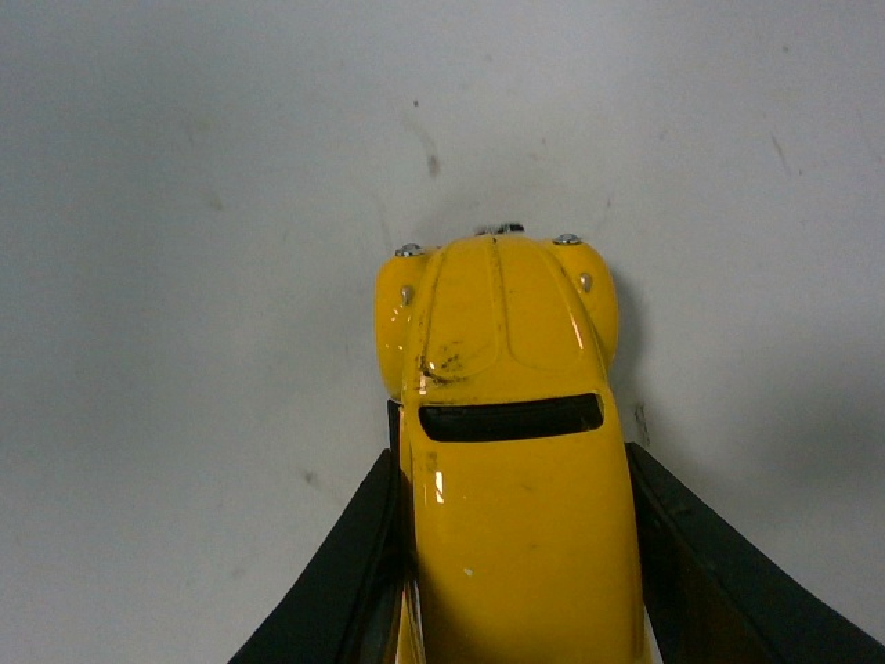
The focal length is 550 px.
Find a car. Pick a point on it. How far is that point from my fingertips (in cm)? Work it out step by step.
Where the fingertips would meet: pixel (486, 462), depth ≈ 10.0 cm
Car: pixel (495, 321), depth ≈ 9.3 cm
Forward = object depth - fingertip depth = 9.3 - 10.0 = -0.7 cm
Right of the fingertips ≈ 0.1 cm
Down from the fingertips ≈ -2.5 cm
Distance = √(forward² + right² + down²) = √((-0.7)² + 0.1² + (-2.5)²) = 2.6 cm
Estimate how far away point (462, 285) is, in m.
0.10
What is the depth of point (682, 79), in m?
0.14
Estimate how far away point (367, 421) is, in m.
0.12
